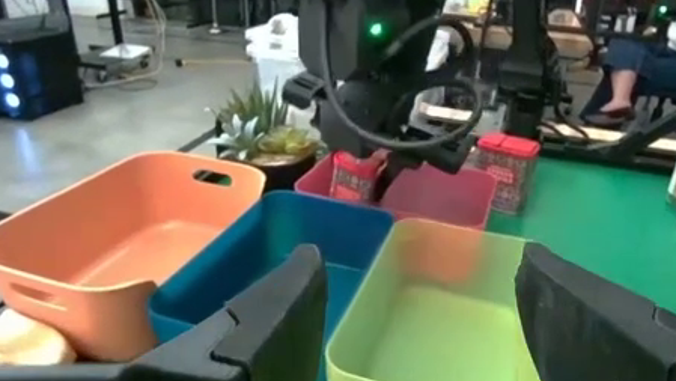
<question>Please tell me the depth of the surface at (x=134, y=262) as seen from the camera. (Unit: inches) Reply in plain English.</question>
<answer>From where the picture was taken, the surface at (x=134, y=262) is about 19.5 in away.</answer>
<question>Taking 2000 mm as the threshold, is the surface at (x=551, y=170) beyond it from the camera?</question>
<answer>No</answer>
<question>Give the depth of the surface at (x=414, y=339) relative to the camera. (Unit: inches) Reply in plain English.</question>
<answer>The depth of the surface at (x=414, y=339) is 16.1 in.</answer>
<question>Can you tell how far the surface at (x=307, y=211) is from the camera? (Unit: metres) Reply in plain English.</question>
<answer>Measured from the camera, the surface at (x=307, y=211) is 0.492 m away.</answer>
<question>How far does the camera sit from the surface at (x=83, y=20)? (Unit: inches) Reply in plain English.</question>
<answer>The distance between the lens and the surface at (x=83, y=20) is 221.1 in.</answer>
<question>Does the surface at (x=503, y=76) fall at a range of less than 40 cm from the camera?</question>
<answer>No</answer>
